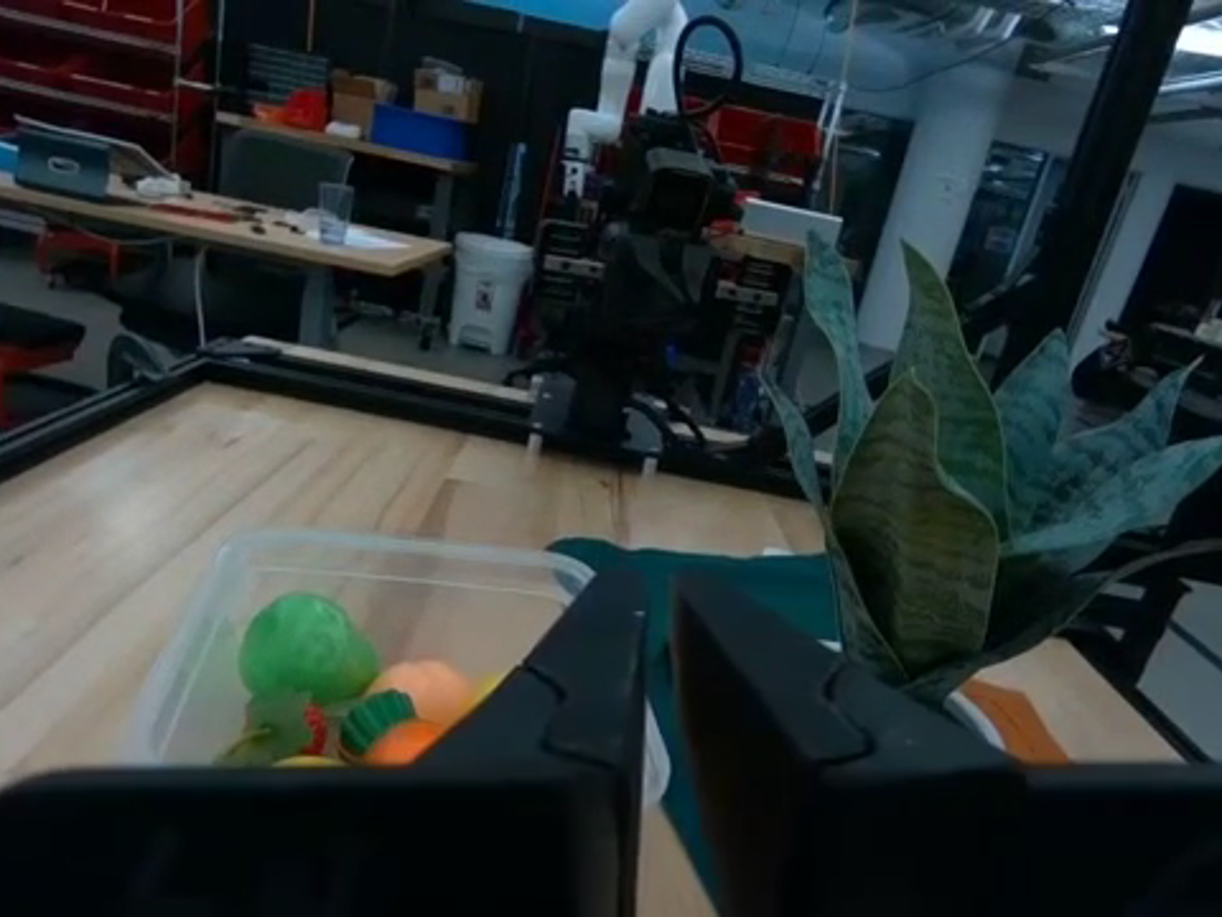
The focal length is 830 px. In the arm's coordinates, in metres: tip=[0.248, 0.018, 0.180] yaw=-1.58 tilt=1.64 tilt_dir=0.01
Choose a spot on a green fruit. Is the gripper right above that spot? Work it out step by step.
Green fruit: pixel (309, 653)
Going straight down, the gripper lands: below the image
Gap right in the image ≈ -0.096 m
Gap up in the image ≈ 0.203 m
Image right, in the arm's axes = (cos(yaw), sin(yaw)) = (cos(-1.58), sin(-1.58)) = (-0.009, -1.000)
Image up, in the arm's axes = (-sin(yaw), cos(yaw)) = (1.000, -0.009)
Move = gap right · image right + gap up · image up = -0.096 · (-0.009, -1.000) + 0.203 · (1.000, -0.009) = (0.204, 0.094) m
Goal = tip + move = (0.248, 0.018) + (0.204, 0.094) = (0.452, 0.112) m
Distance to move = √(0.204² + 0.094²) = 0.225 m
Lined up (within 0.02 m)? 0.225 ≥ 0.02, so no
